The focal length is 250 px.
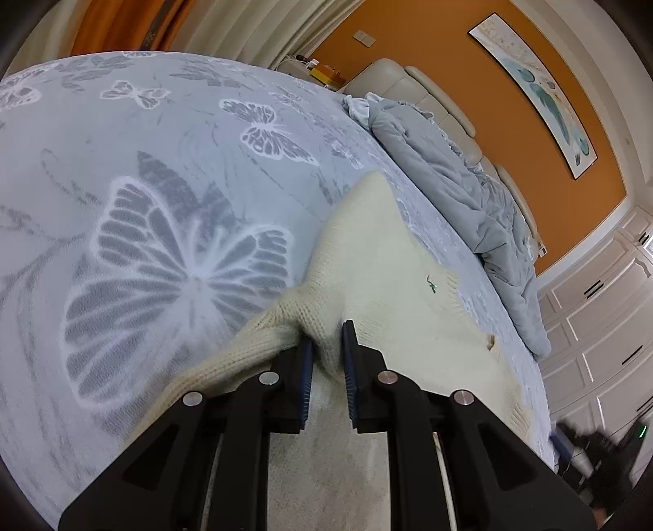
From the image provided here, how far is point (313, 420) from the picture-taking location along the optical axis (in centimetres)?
9.7

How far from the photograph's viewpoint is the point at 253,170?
0.176 metres

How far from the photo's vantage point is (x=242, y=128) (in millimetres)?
204

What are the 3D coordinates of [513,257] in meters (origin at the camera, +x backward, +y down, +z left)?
(-0.813, -0.035, -0.762)

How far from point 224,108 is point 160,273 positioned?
20.1 centimetres

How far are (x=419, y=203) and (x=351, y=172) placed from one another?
0.994 feet

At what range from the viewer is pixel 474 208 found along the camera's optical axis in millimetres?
833

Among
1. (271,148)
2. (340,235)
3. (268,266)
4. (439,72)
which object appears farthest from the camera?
(439,72)

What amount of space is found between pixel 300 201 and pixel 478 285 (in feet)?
1.776

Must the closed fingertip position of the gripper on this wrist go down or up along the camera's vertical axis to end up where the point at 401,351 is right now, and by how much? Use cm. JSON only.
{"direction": "down", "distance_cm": 2.8}

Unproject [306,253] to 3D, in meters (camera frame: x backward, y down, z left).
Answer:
(-0.163, -0.008, 0.013)

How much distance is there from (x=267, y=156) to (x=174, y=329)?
171 millimetres

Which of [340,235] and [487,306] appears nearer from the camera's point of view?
[340,235]

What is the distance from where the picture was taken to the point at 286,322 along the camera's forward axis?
10.3 cm

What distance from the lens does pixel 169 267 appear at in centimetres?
9.3

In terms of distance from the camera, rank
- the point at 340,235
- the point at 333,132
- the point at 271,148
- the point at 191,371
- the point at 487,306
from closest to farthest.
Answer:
1. the point at 191,371
2. the point at 340,235
3. the point at 271,148
4. the point at 333,132
5. the point at 487,306

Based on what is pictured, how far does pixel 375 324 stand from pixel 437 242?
354mm

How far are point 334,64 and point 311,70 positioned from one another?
1.071 feet

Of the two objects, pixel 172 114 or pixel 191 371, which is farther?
pixel 172 114

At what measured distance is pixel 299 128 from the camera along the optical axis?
1.007 ft

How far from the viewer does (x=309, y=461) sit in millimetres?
82

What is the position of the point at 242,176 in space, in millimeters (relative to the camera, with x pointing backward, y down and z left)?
(-162, -63, 59)

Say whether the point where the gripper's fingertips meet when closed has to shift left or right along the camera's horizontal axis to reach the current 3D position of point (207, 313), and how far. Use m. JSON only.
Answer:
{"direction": "left", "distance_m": 0.049}

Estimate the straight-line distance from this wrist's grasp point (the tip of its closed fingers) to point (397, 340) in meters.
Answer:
0.074

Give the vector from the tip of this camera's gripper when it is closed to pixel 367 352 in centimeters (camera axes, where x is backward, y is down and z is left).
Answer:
(4.2, -0.3, -1.6)

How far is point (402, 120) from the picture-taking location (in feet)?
2.794

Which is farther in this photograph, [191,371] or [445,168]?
[445,168]
